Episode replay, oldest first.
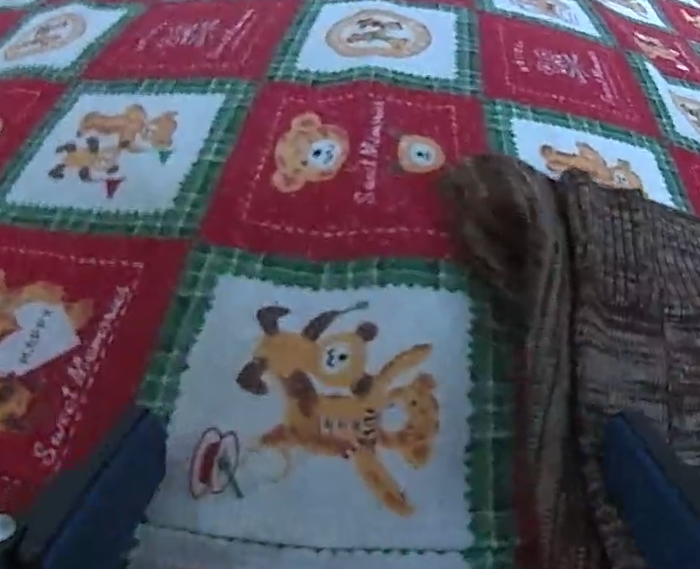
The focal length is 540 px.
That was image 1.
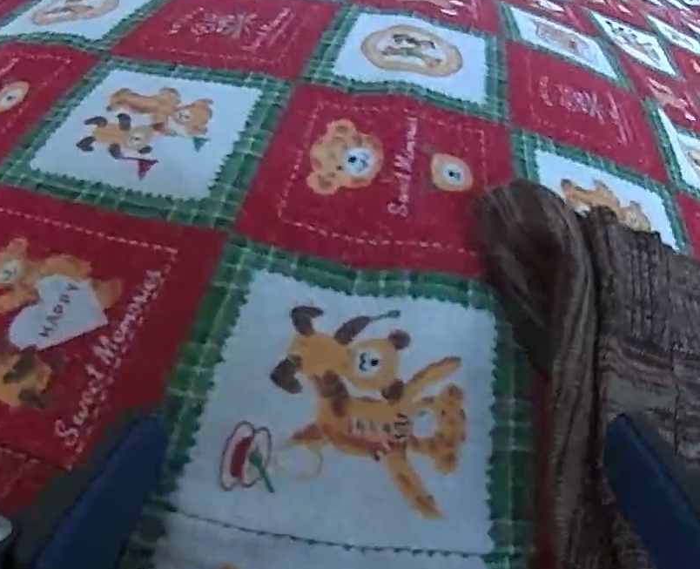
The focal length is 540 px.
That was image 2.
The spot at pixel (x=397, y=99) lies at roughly 0.222 m from the camera.
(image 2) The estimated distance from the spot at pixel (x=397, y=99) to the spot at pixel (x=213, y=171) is 0.091 m.
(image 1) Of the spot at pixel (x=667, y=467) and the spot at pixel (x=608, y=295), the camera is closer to the spot at pixel (x=667, y=467).
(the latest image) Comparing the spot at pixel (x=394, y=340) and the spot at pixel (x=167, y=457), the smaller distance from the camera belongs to the spot at pixel (x=167, y=457).
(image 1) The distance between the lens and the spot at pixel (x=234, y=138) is 0.194 m.
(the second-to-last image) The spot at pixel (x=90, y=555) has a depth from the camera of 0.074 m.
